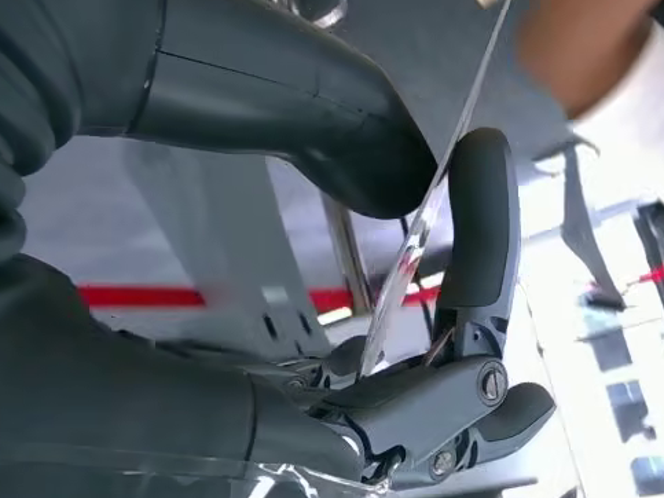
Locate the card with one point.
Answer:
(410, 256)

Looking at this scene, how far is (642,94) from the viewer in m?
0.52

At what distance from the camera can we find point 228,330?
1.11 metres

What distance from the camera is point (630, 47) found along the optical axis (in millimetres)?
512

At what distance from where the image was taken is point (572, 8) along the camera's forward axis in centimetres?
50.2

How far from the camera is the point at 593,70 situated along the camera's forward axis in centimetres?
52.8

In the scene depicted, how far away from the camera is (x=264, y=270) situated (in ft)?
3.94
